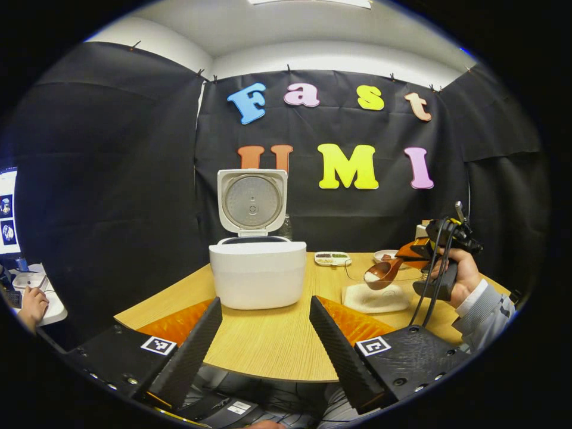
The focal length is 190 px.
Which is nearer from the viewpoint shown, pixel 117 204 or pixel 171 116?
pixel 117 204

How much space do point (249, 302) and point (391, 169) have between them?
1007mm

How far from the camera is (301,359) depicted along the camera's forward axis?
0.761 ft

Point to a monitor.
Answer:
(0, 208)

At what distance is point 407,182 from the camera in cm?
91.0

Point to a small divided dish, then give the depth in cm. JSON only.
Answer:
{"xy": [332, 258], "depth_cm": 78.8}

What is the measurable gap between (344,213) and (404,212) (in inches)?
14.34

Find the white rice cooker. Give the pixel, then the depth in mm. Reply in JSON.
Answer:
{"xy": [258, 274], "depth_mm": 387}

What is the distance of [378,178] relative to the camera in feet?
3.120

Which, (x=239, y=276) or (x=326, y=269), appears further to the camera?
(x=326, y=269)

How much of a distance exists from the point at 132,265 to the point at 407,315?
1.075 m

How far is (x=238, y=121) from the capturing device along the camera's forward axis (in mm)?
1031

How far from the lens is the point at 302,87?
38.19 inches

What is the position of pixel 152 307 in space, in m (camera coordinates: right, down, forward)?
(-0.341, 0.275, 0.344)

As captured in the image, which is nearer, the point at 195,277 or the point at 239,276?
the point at 239,276

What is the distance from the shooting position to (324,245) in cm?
101.8

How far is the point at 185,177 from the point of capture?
963 millimetres

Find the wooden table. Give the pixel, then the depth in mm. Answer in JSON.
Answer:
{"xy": [274, 345], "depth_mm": 273}

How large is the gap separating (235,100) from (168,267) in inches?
48.58

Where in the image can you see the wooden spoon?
(383, 273)

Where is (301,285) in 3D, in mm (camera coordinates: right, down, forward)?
(41, 197, 435)

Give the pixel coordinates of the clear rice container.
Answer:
(376, 297)

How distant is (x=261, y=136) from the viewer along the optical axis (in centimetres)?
103.0
